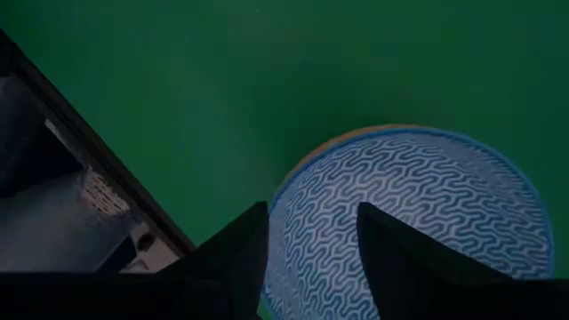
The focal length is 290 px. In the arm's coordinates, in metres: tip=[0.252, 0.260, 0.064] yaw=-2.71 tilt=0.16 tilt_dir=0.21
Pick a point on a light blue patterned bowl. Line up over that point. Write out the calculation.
Light blue patterned bowl: at (418, 213)
Going straight down, the gripper lands at: (314, 200)
Gap right in the picture ≈ 0.042 m
Gap up in the picture ≈ -0.003 m
Picture right, in the arm's axes = (cos(yaw), sin(yaw)) = (cos(-2.71), sin(-2.71)) = (-0.908, -0.418)
Picture up, in the arm's axes = (-sin(yaw), cos(yaw)) = (0.418, -0.908)
Move = gap right * picture right + gap up * picture up = 0.042 * (-0.908, -0.418) + (-0.003) * (0.418, -0.908) = (-0.039, -0.015) m
New position = tip + move = (0.252, 0.260) + (-0.039, -0.015) = (0.213, 0.245) m
Length of the move = sqrt((-0.039)^2 + (-0.015)^2) = 0.042 m
Lined up already (within 0.02 m)? 0.042 >= 0.02, so no
